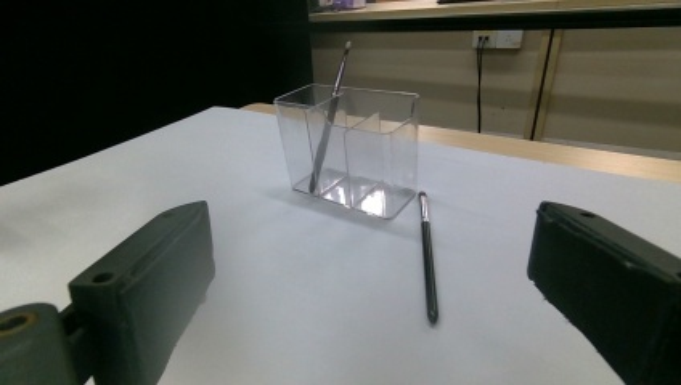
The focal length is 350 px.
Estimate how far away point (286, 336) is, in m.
0.225
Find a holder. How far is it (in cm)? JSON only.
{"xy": [354, 153], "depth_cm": 30.0}
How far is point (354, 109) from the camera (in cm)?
35.2
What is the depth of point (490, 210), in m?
0.316
